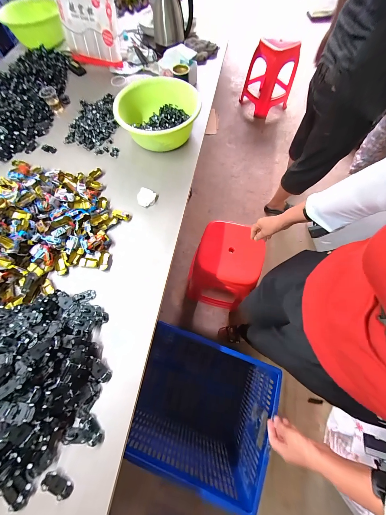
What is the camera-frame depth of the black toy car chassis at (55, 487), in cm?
41.2
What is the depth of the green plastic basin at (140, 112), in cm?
74.6
